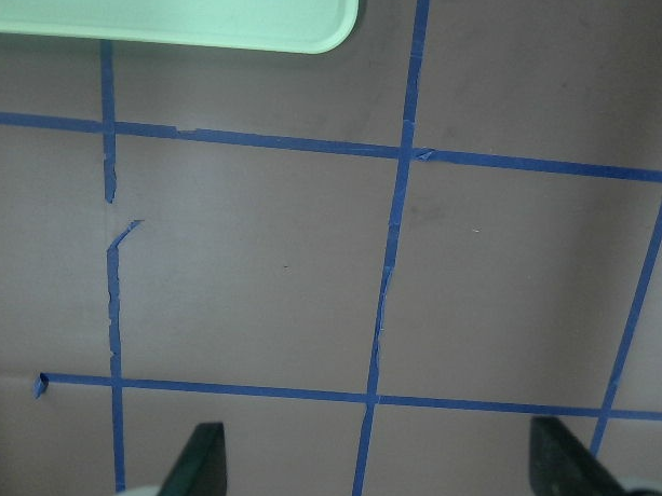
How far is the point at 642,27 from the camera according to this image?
0.39 m

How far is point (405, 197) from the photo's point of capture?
0.43 m

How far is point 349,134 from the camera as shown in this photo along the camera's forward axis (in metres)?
0.41

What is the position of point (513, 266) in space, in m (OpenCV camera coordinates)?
(0.164, 0.017, 0.449)

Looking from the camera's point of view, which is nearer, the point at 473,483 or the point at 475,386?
the point at 475,386

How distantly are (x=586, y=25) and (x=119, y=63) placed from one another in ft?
1.21

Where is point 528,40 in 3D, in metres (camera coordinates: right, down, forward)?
(0.156, -0.164, 0.394)

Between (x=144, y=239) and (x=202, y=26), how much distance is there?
0.18m

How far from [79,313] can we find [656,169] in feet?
1.71

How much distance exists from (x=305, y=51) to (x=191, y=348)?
0.917 feet

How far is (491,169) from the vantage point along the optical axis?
0.42 meters

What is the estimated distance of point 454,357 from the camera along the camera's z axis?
18.65 inches

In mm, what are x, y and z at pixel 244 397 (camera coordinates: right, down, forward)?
(-83, 144, 481)

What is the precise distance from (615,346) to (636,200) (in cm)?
14.3

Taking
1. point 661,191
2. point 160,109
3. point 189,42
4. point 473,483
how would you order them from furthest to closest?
point 473,483
point 661,191
point 160,109
point 189,42

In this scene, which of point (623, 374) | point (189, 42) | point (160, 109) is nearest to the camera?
point (189, 42)

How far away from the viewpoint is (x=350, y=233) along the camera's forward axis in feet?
1.43

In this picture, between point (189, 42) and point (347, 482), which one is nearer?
point (189, 42)

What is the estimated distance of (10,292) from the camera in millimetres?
445

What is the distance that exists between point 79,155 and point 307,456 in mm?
351

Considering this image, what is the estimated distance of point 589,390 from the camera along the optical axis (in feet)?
1.60

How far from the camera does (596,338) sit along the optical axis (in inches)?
18.55
